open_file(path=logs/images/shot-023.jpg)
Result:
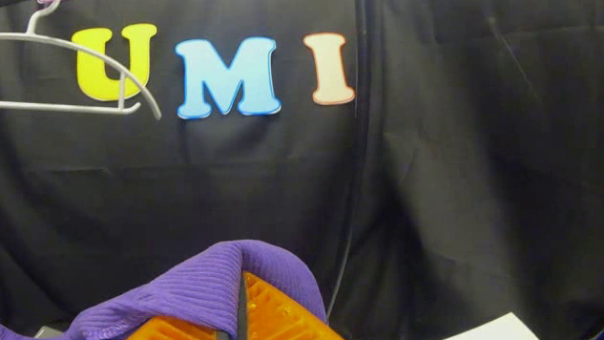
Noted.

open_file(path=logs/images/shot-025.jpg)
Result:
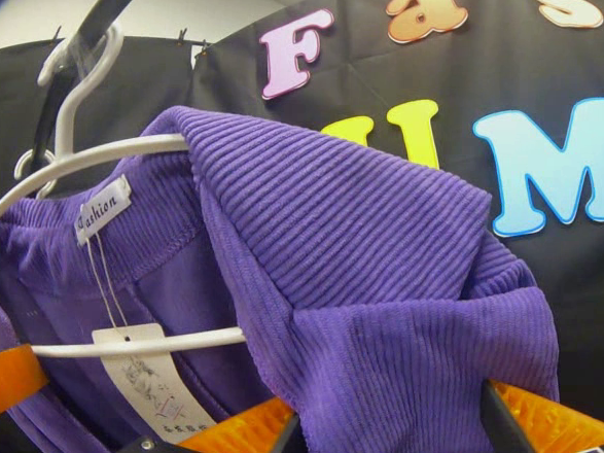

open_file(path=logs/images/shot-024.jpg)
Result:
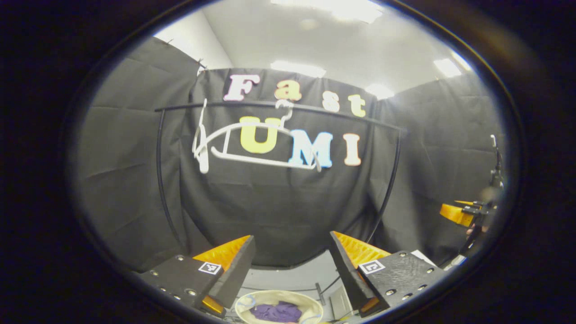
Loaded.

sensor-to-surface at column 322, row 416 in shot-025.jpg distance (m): 0.095
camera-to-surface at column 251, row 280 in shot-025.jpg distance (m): 0.106
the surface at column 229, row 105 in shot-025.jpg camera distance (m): 1.183
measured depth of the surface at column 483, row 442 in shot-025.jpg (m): 0.103
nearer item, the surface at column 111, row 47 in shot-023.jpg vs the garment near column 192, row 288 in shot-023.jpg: garment near column 192, row 288 in shot-023.jpg
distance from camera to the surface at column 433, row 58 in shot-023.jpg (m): 0.979
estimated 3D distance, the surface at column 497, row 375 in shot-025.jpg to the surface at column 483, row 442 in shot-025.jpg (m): 0.043
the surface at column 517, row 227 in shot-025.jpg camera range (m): 0.603
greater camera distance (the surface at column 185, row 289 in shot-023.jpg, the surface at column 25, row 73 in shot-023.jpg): surface at column 25, row 73 in shot-023.jpg
